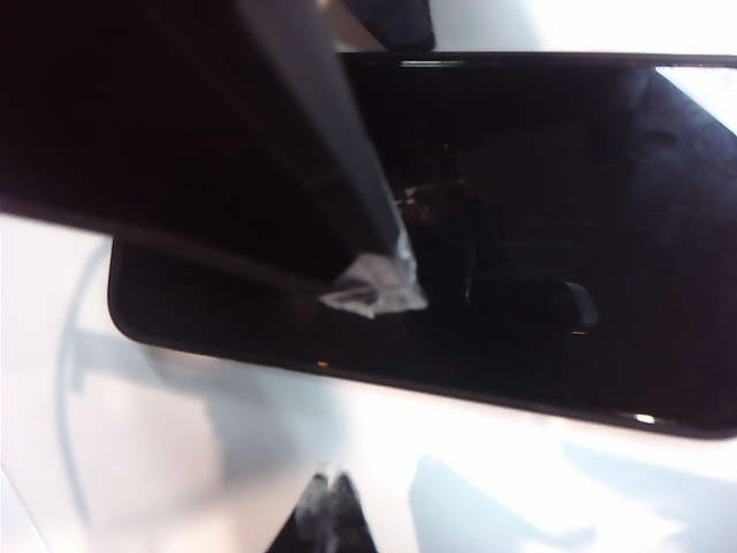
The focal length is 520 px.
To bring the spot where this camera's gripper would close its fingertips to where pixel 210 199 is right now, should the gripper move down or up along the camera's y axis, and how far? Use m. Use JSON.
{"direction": "up", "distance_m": 0.046}

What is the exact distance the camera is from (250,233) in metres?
0.067

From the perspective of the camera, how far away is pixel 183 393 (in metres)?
0.155

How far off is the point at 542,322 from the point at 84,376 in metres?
0.138

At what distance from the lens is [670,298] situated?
0.380ft

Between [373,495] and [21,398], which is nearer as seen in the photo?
[373,495]

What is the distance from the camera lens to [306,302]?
142 mm

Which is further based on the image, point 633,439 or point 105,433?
point 105,433

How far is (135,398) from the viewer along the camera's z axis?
159 mm

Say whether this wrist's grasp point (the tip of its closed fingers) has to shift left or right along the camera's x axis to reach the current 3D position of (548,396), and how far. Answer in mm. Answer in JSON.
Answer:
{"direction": "right", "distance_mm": 49}

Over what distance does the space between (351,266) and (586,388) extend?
73 mm

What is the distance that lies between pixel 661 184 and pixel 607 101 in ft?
0.073

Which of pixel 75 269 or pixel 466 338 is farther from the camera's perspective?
pixel 75 269

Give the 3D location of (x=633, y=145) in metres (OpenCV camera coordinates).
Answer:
(0.058, -0.029, 0.118)

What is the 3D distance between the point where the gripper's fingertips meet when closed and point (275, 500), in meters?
0.058

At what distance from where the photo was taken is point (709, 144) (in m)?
0.114

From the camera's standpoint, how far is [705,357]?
11.4 cm

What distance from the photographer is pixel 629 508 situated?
0.120 m

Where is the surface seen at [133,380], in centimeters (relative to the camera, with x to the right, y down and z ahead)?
(-7.4, 3.2, 16.0)

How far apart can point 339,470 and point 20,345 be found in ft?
0.380

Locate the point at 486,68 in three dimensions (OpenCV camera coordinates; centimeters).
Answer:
(2.7, -5.0, 12.7)

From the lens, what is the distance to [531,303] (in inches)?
4.90

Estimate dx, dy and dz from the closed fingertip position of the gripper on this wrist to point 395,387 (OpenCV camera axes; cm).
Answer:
(1.4, -0.8, 3.9)

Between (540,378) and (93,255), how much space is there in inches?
5.42

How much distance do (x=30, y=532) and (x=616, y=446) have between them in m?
0.179
